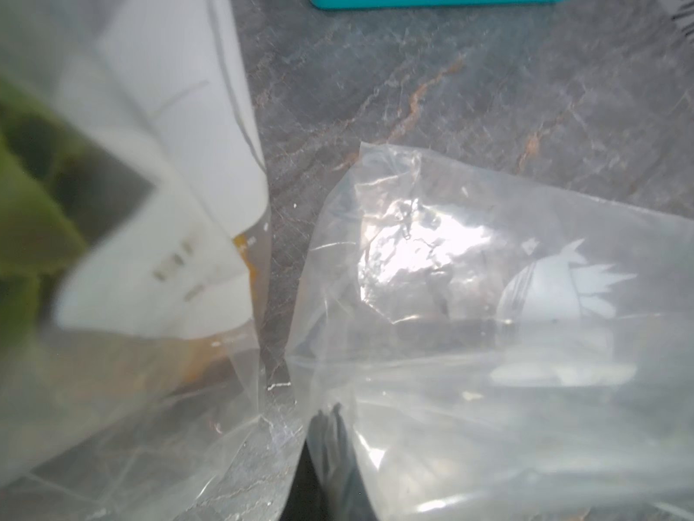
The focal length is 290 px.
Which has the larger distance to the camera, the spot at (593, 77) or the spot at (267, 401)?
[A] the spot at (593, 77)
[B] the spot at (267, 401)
[A] the spot at (593, 77)

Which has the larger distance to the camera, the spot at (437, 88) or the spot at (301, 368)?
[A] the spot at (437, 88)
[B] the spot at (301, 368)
[A] the spot at (437, 88)

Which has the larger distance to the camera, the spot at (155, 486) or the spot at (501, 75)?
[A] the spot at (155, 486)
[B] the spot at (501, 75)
[B] the spot at (501, 75)

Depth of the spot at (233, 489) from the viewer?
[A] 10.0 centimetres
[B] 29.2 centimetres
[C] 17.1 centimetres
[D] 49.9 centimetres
[C] 17.1 centimetres

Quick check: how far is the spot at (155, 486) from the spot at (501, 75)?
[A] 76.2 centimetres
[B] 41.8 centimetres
[B] 41.8 centimetres

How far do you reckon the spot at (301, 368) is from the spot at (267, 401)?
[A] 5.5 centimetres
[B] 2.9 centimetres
[B] 2.9 centimetres

